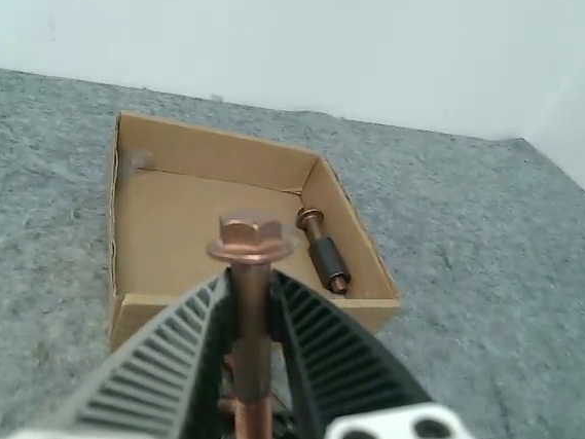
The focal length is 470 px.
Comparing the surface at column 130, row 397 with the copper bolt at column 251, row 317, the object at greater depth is the copper bolt at column 251, row 317.
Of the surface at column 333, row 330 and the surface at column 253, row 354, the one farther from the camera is the surface at column 253, row 354.
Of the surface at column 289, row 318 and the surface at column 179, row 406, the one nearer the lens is the surface at column 179, row 406.
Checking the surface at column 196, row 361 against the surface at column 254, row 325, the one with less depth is the surface at column 196, row 361.
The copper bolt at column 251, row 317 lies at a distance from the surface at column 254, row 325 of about 0.3 centimeters.
